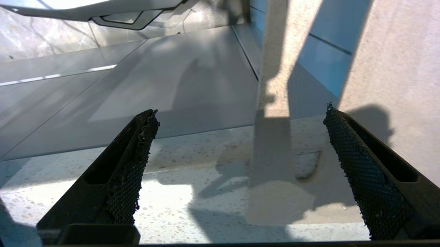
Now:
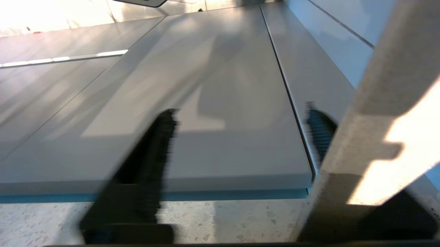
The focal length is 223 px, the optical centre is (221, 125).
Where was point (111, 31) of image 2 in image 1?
[96, 54]
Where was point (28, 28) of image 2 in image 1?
[11, 57]
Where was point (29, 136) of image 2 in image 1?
[39, 127]
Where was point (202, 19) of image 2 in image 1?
[180, 39]
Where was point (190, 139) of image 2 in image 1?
[180, 113]
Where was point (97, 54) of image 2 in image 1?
[89, 69]
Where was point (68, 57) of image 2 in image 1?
[59, 74]
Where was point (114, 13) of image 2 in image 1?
[98, 39]
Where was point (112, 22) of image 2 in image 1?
[95, 47]
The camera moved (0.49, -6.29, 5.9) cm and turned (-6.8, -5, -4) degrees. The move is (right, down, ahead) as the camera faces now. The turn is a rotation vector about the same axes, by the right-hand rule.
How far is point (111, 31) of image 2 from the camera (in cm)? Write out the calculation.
In image 1: (96, 54)
Lens distortion: small
With the camera's turn undone = (96, 54) rotated by (6.8, 5, 4) degrees = (121, 19)
Shift in y = 19 - 31 = -12 px
Pixels from centre = 19 - 125 = -106 px
Depth = (focal length × move down - pixels from centre × move ahead) / shift = (223 × (-6.29) - (-106) × 5.9) / (-12) = (-1402.67 - (-625.4)) / (-12) = -777.27 / (-12) = 64.8 cm
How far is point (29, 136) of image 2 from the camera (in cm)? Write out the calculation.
In image 1: (39, 127)
Lens distortion: small
With the camera's turn undone = (39, 127) rotated by (6.8, 5, 4) degrees = (69, 90)
Shift in y = 90 - 136 = -46 px
Pixels from centre = 90 - 125 = -35 px
Depth = (focal length × move down - pixels from centre × move ahead) / shift = (223 × (-6.29) - (-35) × 5.9) / (-46) = (-1402.67 - (-206.5)) / (-46) = -1196.17 / (-46) = 26.0 cm
